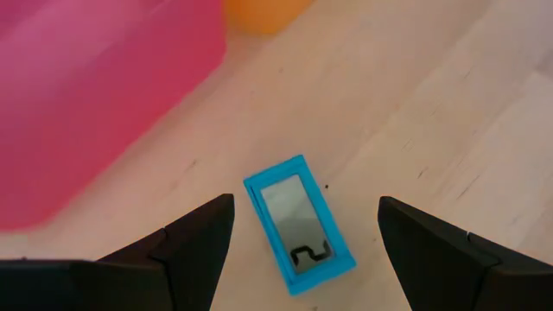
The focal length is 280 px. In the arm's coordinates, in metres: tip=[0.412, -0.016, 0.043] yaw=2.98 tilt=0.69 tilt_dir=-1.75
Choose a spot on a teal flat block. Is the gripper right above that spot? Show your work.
Teal flat block: at (297, 226)
Spot straight below the gripper: (298, 219)
Gap right in the image: about 0.000 m
Gap up in the image: about -0.004 m
Image right, in the arm's axes = (cos(yaw), sin(yaw)) = (cos(2.98), sin(2.98)) = (-0.987, 0.161)
Image up, in the arm's axes = (-sin(yaw), cos(yaw)) = (-0.161, -0.987)
Move = gap right * image right + gap up * image up = 0.000 * (-0.987, 0.161) + (-0.004) * (-0.161, -0.987) = (0.001, 0.004) m
Target = tip + move = (0.412, -0.016) + (0.001, 0.004) = (0.413, -0.012) m
Length of the move = sqrt(0.001^2 + 0.004^2) = 0.004 m
Lined up (within 0.02 m)? 0.004 < 0.02, so yes
